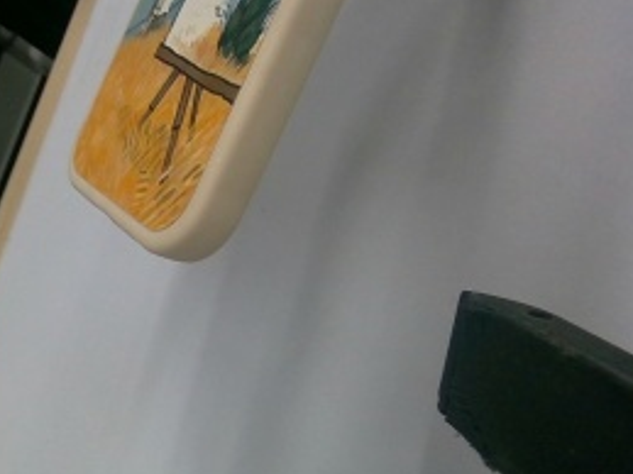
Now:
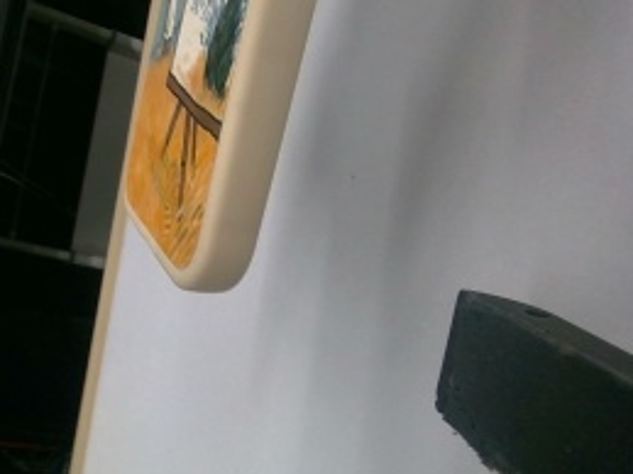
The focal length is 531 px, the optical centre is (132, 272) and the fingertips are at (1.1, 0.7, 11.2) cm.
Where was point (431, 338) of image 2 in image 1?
[350, 348]
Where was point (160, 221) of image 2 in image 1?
[129, 185]
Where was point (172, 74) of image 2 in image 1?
[165, 45]
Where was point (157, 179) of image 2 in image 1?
[131, 145]
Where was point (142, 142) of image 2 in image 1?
[108, 113]
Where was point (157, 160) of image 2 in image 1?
[133, 127]
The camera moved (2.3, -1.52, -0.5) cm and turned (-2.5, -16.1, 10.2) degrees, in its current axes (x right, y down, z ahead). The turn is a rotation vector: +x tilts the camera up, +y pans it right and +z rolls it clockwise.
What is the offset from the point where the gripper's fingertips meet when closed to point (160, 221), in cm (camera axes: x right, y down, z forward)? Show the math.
Match in image 1: (129, 185)
Lens distortion: small
Corrected for the turn = (129, 185) rotated by (2.5, 16.1, -10.2) degrees = (263, 146)
Disparity in x = 263 - 160 = 103 px
Pixels from centre = 263 - 132 = 131 px
Depth = (focal length · move right - pixels from centre · move ahead) / disparity = (531 · 2.3 - 131 · (-0.5)) / 103 = (1221.3 - (-65.5)) / 103 = 1286.8 / 103 = 12.5 cm
Right of the camera = (x - centre x) · depth / focal length = (160 - 132) · 12.5 / 531 = 0.7 cm
Down from the camera = (y - centre y) · depth / focal length = (221 - 272) · 12.5 / 531 = -1.2 cm
From the fingertips = (right, down, depth) - fingertips = (0.7, -1.2, 12.5) - (1.1, 0.7, 11.2) = (-0.4, -1.9, 1.3) cm
Between the fingers? no
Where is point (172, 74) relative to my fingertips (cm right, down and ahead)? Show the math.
Match in image 1: (165, 45)
Lens distortion: small
Corrected for the turn = (165, 45) rotated by (2.5, 16.1, -10.2) degrees = (276, -11)
Disparity in x = 276 - 172 = 104 px
Pixels from centre = 276 - 132 = 144 px
Depth = (focal length · move right - pixels from centre · move ahead) / disparity = (531 · 2.3 - 144 · (-0.5)) / 104 = (1221.3 - (-72)) / 104 = 1293.3 / 104 = 12.4 cm
Right of the camera = (x - centre x) · depth / focal length = (172 - 132) · 12.4 / 531 = 0.9 cm
Down from the camera = (y - centre y) · depth / focal length = (74 - 272) · 12.4 / 531 = -4.6 cm
From the fingertips = (right, down, depth) - fingertips = (0.9, -4.6, 12.4) - (1.1, 0.7, 11.2) = (-0.2, -5.3, 1.2) cm
Between the fingers? no
